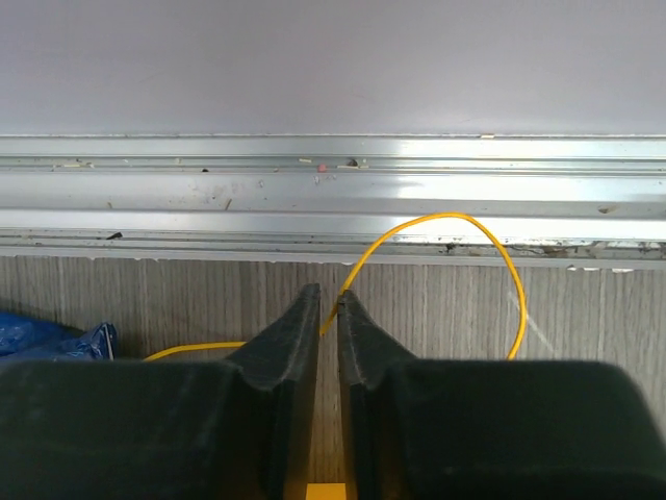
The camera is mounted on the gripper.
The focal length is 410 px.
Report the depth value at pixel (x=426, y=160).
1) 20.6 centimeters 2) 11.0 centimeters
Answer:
1)
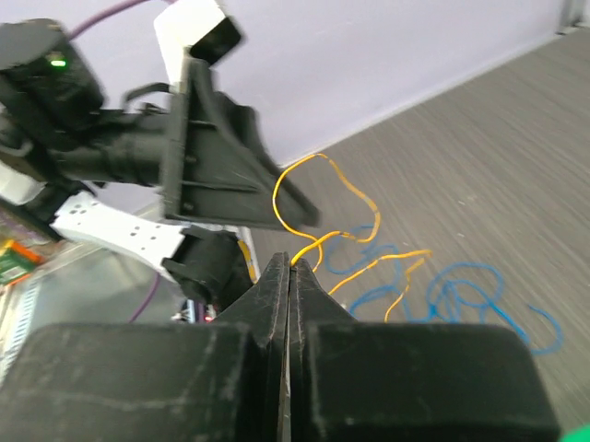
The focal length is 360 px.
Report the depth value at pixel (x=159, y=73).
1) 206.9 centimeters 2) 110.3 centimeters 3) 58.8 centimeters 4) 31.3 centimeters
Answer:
3)
